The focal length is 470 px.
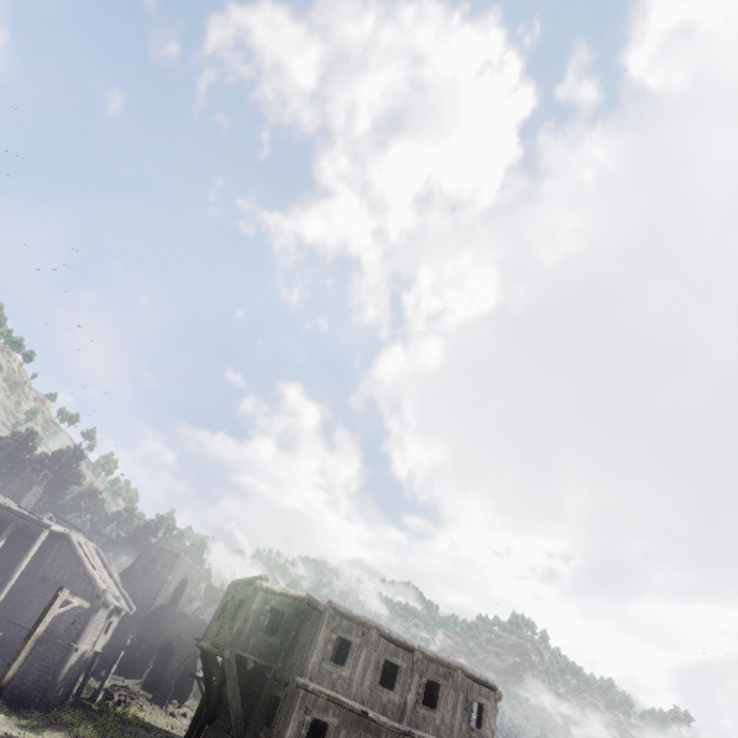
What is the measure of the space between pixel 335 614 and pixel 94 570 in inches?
902

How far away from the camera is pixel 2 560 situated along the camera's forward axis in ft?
99.6

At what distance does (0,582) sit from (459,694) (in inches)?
1191

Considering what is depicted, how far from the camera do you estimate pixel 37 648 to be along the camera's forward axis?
90.5ft

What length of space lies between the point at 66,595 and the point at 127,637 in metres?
21.4

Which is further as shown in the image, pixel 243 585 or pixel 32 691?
pixel 32 691

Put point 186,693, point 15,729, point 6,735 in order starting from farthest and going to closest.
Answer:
point 186,693 → point 15,729 → point 6,735

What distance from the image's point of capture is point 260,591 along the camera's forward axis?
1928 cm

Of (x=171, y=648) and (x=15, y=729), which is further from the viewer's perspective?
(x=171, y=648)

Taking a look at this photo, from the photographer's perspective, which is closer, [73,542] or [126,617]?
[73,542]

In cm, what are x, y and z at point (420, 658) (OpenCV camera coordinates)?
(204, 1214, 1934)

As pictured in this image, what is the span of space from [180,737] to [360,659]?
24.9 metres

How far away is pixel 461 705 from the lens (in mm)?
19422

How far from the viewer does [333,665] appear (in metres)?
17.4

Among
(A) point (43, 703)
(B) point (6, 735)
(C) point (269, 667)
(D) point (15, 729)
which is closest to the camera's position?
(C) point (269, 667)

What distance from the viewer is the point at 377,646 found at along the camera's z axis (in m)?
18.7

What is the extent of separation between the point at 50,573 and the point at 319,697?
24249 mm

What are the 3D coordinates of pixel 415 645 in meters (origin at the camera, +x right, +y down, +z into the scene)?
(1.88, 11.72, 19.56)

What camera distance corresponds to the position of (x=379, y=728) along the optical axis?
17.4 meters

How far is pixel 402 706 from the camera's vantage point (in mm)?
18195

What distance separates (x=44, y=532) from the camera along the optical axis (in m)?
29.8

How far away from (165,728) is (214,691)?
60.8ft

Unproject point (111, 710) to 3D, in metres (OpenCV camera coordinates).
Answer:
(-17.83, 23.72, 30.56)
